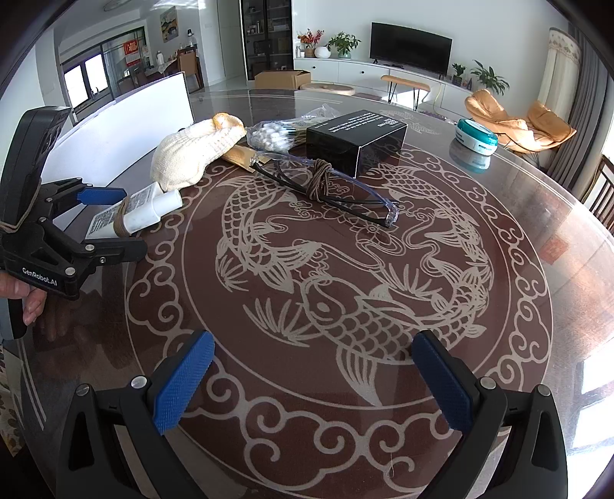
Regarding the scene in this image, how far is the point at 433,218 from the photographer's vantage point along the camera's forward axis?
16.9 centimetres

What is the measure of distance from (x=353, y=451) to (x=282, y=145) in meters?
0.245

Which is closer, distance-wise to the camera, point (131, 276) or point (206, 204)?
point (131, 276)

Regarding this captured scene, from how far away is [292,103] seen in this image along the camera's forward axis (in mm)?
348

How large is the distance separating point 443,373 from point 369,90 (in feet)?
9.513

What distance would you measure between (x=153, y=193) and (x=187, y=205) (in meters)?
0.034

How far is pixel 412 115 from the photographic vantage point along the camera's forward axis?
1.090 ft

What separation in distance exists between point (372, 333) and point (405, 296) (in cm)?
3.1

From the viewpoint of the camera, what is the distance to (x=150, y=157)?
256 millimetres

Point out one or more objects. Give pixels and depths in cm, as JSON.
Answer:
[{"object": "bottle", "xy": [134, 213], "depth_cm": 14.9}]

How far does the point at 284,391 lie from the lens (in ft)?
0.329

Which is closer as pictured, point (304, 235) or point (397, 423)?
point (397, 423)

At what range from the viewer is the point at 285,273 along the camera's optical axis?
140 mm

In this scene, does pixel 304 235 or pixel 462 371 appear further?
pixel 304 235

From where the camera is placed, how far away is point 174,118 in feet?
0.905

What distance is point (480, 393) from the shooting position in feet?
0.184

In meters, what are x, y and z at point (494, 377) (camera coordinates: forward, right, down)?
(0.095, 0.107, 0.067)

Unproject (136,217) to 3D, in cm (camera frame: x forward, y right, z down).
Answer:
(14.9, -14.1, -3.7)
